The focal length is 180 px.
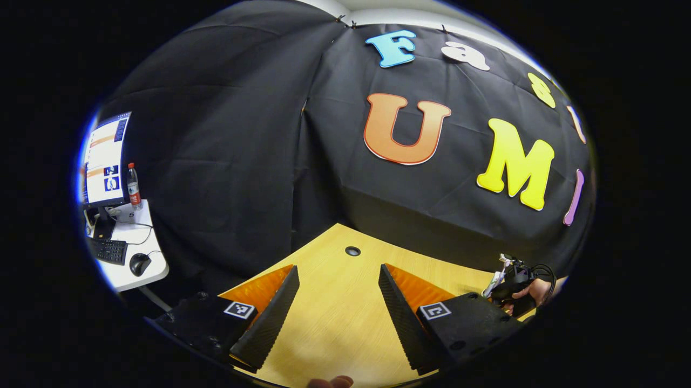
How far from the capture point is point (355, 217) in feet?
2.113

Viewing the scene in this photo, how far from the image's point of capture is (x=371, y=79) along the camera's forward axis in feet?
1.718

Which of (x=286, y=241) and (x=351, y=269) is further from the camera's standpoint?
(x=286, y=241)

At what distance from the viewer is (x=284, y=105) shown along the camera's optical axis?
53.2 cm

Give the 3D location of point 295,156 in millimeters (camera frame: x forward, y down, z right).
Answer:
(620, -174, -193)

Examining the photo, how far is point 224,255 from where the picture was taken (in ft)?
1.756

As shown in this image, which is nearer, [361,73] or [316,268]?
[316,268]

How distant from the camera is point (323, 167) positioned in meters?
0.639

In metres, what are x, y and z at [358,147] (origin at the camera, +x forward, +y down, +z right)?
(0.585, -0.196, 0.048)

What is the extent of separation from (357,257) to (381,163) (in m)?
0.355

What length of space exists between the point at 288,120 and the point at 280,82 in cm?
18.7

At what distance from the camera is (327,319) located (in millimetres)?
255

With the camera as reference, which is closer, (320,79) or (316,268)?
(316,268)

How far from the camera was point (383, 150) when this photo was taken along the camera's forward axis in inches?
21.81

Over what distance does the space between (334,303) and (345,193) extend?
0.428 meters

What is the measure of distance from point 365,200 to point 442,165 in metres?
0.297

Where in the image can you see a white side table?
[129,236]

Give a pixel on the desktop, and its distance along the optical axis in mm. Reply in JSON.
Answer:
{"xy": [345, 324], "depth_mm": 251}

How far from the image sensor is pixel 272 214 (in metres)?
0.624
